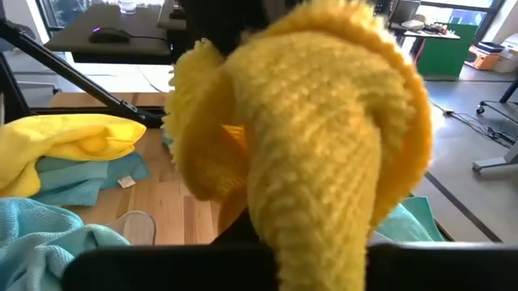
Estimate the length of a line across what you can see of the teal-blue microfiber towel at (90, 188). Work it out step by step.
Real span ≈ 7.0 cm
Opposite edges: (89, 161), (91, 206)
Apparent span = sqrt((91 - 89)^2 + (206 - 161)^2) = 45 px
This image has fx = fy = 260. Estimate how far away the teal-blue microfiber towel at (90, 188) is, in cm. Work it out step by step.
Depth = focal length * real span / apparent span = 260 * 7.0 / 45 = 40.4 cm
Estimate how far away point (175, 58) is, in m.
0.88
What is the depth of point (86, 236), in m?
0.27
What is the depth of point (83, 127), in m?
0.41
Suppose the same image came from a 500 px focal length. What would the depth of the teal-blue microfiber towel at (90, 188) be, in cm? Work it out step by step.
Depth = focal length * real span / apparent span = 500 * 7.0 / 45 = 77.8 cm
